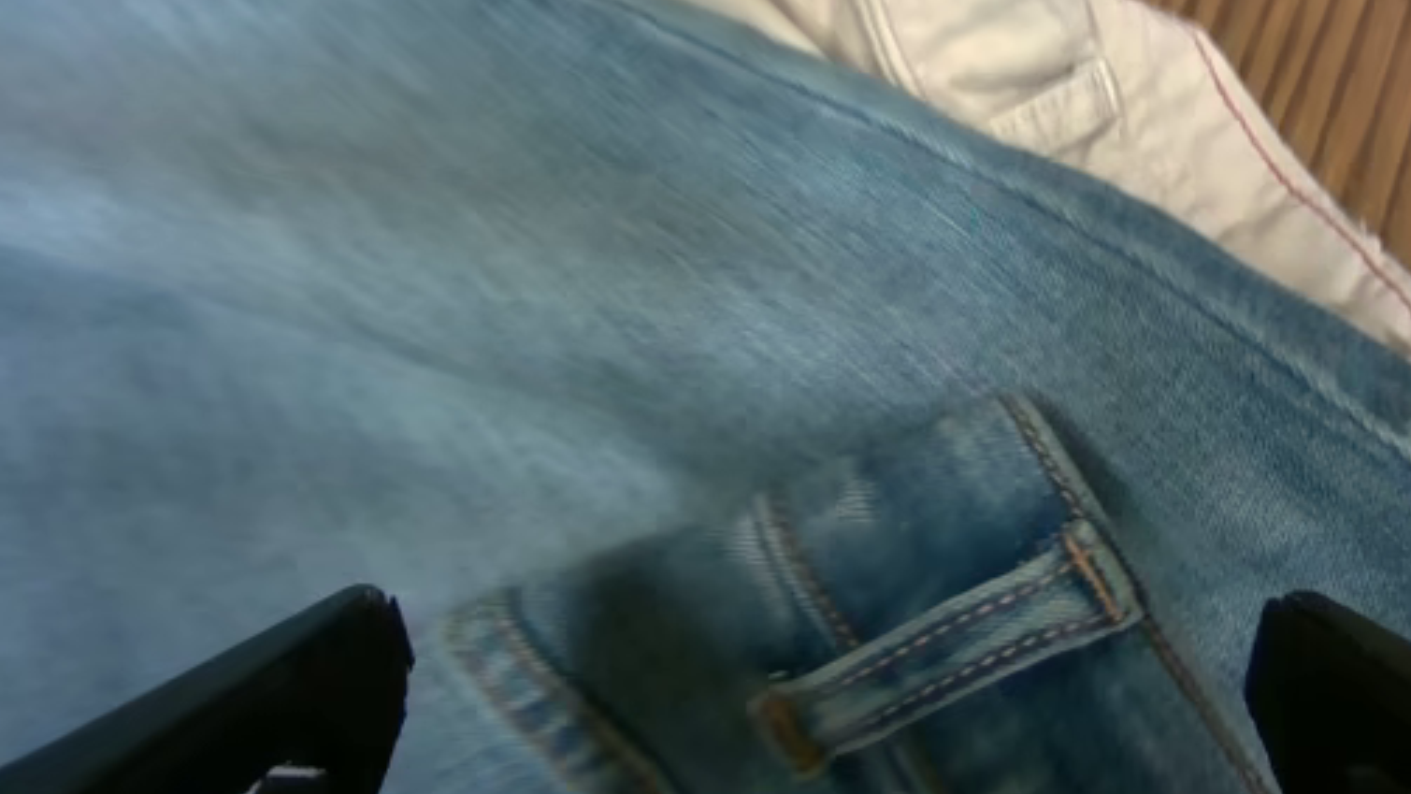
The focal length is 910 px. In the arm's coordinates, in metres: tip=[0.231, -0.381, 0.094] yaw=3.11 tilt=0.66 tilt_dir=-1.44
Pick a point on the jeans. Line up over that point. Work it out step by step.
Jeans: at (483, 290)
Going straight down, the gripper lands at: (858, 606)
Error right in the picture ≈ -0.066 m
Error up in the picture ≈ 0.049 m
Picture right, in the arm's axes = (cos(yaw), sin(yaw)) = (cos(3.11), sin(3.11)) = (-1.000, 0.032)
Picture up, in the arm's axes = (-sin(yaw), cos(yaw)) = (-0.032, -1.000)
Move = error right × picture right + error up × picture up = -0.066 × (-1.000, 0.032) + 0.049 × (-0.032, -1.000) = (0.064, -0.051) m
Goal = tip + move = (0.231, -0.381) + (0.064, -0.051) = (0.295, -0.432) m
Distance to move = √(0.064² + (-0.051)²) = 0.082 m
Already lined up (within 0.02 m)? 0.082 ≥ 0.02, so no
